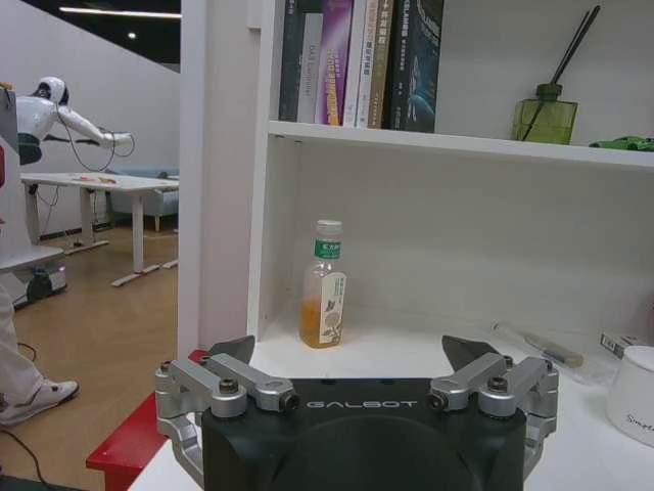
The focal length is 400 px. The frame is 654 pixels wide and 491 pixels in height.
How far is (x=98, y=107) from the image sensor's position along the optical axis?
4635 millimetres

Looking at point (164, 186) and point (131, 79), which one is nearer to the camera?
point (164, 186)

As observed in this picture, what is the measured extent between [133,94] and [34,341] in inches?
160.60

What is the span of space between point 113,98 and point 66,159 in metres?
1.185

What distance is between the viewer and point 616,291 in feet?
2.587

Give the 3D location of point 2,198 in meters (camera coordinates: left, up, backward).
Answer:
(1.858, 0.298, -2.266)

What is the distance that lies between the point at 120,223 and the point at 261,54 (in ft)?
17.733

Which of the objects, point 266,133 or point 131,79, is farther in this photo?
point 131,79

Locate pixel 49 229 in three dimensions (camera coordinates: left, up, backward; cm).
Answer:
(291.3, 22.6, -415.5)

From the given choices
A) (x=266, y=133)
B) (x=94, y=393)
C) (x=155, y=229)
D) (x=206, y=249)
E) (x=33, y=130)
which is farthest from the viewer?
(x=155, y=229)

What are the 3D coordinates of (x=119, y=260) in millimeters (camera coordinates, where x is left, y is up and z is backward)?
(1964, -85, -3743)

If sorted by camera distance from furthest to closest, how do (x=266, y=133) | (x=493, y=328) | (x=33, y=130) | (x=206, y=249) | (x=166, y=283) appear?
(x=166, y=283) → (x=33, y=130) → (x=206, y=249) → (x=493, y=328) → (x=266, y=133)

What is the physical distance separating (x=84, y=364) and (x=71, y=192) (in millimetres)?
3175

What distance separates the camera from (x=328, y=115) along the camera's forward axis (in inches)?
24.72

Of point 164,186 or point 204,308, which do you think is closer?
point 204,308

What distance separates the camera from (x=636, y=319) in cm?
79.5

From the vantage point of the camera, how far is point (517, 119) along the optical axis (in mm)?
725

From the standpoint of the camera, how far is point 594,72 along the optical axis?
2.356ft

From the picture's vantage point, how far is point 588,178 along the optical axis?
753mm

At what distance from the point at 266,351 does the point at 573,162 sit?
541 mm

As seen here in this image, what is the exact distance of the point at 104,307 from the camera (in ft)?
8.699

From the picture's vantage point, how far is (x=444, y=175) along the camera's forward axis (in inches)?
31.01

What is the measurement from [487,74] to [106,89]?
5.217 m
